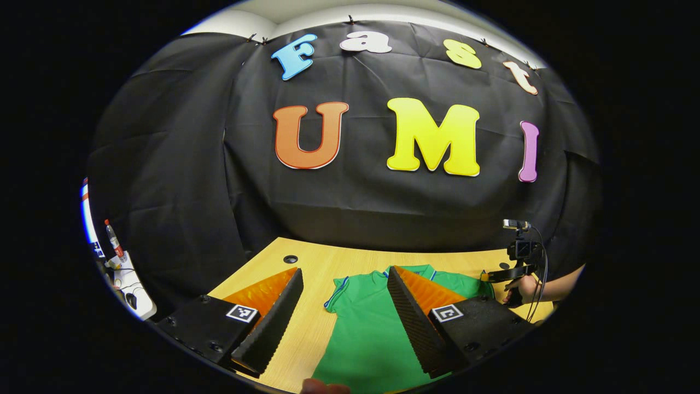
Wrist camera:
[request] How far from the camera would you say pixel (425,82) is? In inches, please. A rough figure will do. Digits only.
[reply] 18
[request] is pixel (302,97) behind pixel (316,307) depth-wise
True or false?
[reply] true
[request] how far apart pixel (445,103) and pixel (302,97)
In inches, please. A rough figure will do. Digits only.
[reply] 21
